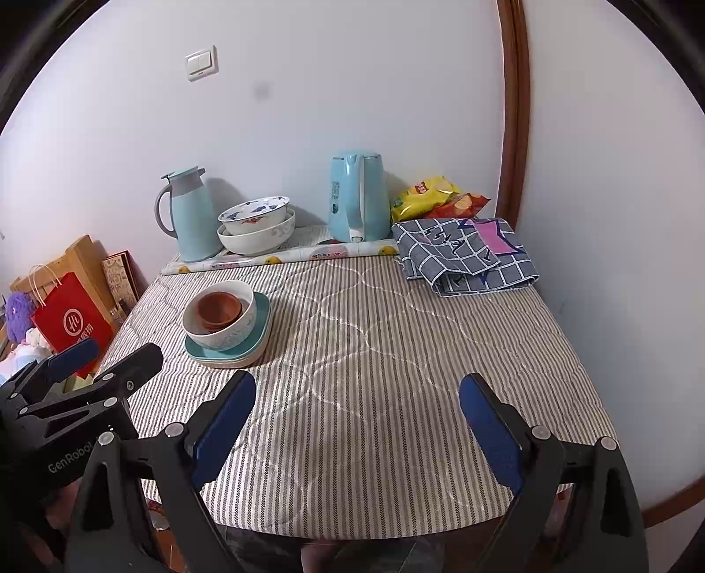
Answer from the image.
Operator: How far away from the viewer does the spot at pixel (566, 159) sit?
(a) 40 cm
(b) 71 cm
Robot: (a) 40 cm
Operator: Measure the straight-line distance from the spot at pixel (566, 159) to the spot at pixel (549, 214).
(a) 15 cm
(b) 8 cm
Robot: (a) 15 cm
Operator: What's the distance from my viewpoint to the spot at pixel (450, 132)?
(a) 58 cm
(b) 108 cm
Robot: (a) 58 cm
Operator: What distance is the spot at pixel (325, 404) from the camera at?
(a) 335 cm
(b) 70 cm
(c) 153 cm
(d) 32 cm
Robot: (d) 32 cm
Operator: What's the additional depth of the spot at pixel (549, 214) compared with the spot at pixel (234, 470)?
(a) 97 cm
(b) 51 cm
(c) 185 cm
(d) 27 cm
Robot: (d) 27 cm
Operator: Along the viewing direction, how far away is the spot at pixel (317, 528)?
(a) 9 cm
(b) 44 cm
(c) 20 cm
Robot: (c) 20 cm
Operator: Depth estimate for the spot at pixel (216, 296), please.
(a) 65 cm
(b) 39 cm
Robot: (b) 39 cm
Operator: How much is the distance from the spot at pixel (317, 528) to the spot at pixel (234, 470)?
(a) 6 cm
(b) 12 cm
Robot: (b) 12 cm
